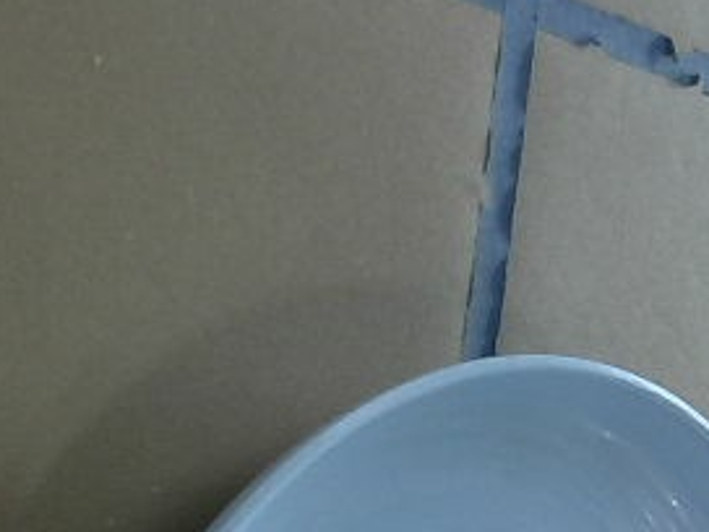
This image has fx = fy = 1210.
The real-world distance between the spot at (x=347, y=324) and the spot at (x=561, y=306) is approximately 6.0 cm.
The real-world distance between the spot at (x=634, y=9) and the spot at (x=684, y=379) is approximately 8.9 cm.
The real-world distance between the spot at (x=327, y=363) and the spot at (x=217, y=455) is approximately 3.0 cm.
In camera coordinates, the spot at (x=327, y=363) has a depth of 24.0 cm.
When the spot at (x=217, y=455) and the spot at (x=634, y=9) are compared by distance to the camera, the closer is the spot at (x=217, y=455).
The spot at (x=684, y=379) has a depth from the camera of 30.5 cm.
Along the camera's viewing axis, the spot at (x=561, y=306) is 28.1 cm out.
